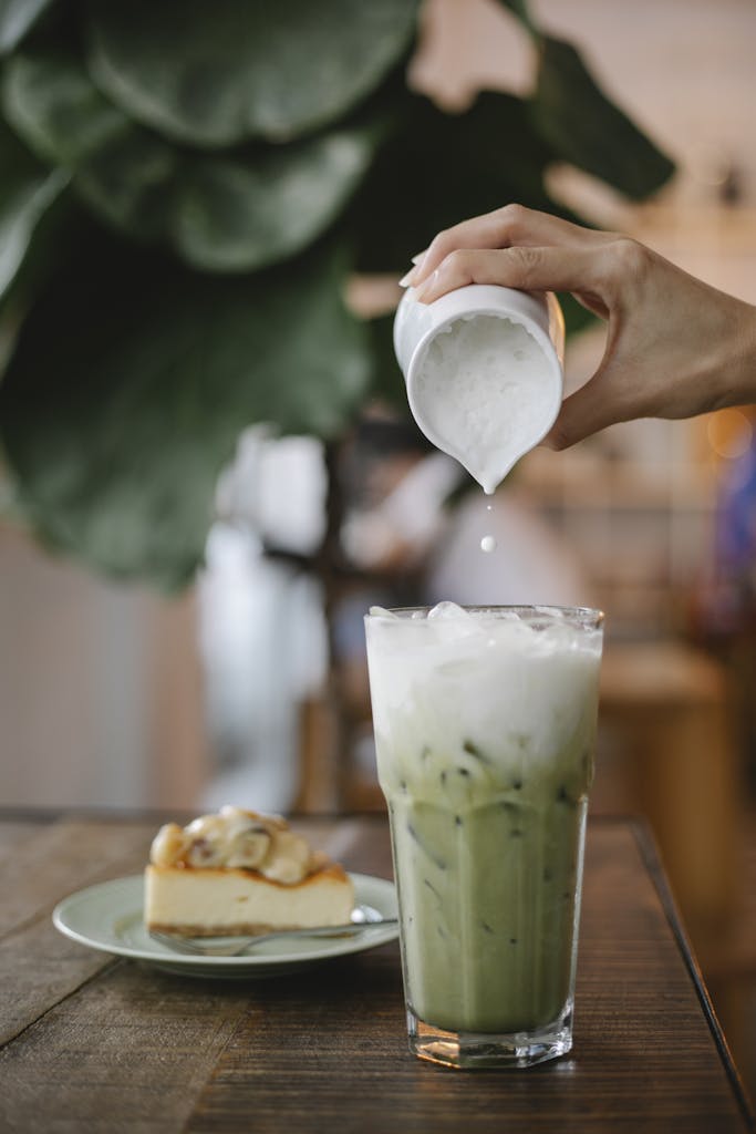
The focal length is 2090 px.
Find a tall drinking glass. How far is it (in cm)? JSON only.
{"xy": [487, 817], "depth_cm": 76.8}
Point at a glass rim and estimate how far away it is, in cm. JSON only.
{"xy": [499, 609], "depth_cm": 81.0}
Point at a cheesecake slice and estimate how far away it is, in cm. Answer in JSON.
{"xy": [241, 878], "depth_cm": 86.1}
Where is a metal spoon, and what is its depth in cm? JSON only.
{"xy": [249, 942], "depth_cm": 85.4}
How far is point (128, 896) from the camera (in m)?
0.918
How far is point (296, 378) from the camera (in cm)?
127.2
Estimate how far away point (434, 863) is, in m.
0.777
